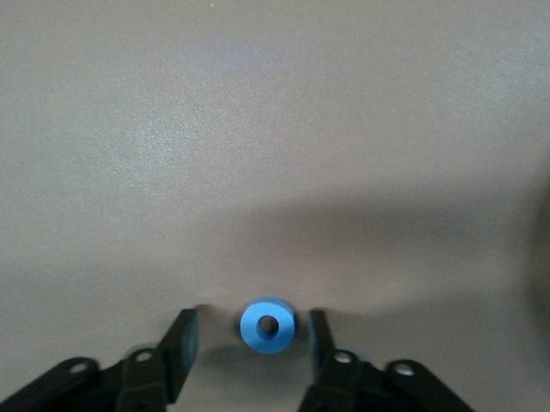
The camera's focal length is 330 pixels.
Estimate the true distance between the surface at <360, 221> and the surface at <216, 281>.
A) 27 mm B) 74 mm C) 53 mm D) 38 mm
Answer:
B
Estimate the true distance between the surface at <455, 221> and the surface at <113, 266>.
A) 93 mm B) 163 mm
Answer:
B
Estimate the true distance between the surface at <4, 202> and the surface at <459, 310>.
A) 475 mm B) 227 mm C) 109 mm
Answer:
B
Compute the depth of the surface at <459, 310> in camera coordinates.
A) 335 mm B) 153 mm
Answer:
B
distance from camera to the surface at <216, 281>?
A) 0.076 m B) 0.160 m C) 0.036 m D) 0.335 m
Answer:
B
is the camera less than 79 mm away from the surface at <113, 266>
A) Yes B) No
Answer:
B
